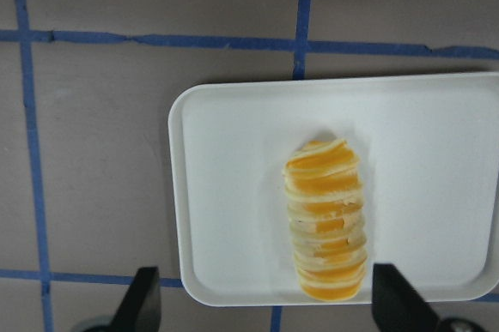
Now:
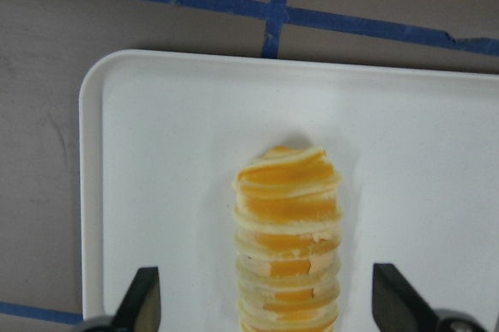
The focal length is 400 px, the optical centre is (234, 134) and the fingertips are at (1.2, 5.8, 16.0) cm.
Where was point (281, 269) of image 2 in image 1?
[323, 226]
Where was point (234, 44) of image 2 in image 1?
[272, 71]
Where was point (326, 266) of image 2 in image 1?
[355, 221]
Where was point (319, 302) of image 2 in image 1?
[352, 247]
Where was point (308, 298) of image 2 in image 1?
[345, 245]
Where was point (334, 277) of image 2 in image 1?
[361, 229]
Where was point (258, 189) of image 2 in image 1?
[302, 172]
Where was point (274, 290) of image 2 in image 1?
[320, 242]
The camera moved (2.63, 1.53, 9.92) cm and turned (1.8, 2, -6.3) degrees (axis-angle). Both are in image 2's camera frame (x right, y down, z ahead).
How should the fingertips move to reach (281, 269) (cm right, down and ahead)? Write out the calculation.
Same point in image 1: (323, 226)
Lens distortion: small
Corrected for the turn = (323, 226) rotated by (-1.8, -2, 6.3) degrees = (298, 247)
Shift in y = 247 - 269 = -22 px
Pixels from centre = 247 - 134 = 113 px
Depth = (focal length * move down - pixels from centre * move ahead) / shift = (400 * 1.53 - 113 * 9.92) / (-22) = (612 - 1120.96) / (-22) = -508.96 / (-22) = 23.1 cm
Right of the camera = (x - centre x) * depth / focal length = (281 - 234) * 23.1 / 400 = 2.7 cm
Down from the camera = (y - centre y) * depth / focal length = (269 - 134) * 23.1 / 400 = 7.8 cm
Offset = (right, down, depth) - fingertips = (2.7, 7.8, 23.1) - (1.2, 5.8, 16.0) = (1.5, 2.0, 7.1) cm
Between the fingers? no
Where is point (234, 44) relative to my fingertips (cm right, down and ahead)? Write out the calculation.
Same point in image 1: (272, 71)
Lens distortion: small
Corrected for the turn = (272, 71) rotated by (-1.8, -2, 6.3) degrees = (264, 88)
Shift in y = 88 - 44 = 44 px
Pixels from centre = 88 - 134 = -46 px
Depth = (focal length * move down - pixels from centre * move ahead) / shift = (400 * 1.53 - (-46) * 9.92) / 44 = (612 - (-456.32)) / 44 = 1068.32 / 44 = 24.3 cm
Right of the camera = (x - centre x) * depth / focal length = (234 - 234) * 24.3 / 400 = 0.0 cm
Down from the camera = (y - centre y) * depth / focal length = (44 - 134) * 24.3 / 400 = -5.5 cm
Offset = (right, down, depth) - fingertips = (0.0, -5.5, 24.3) - (1.2, 5.8, 16.0) = (-1.2, -11.3, 8.3) cm
Between the fingers? no
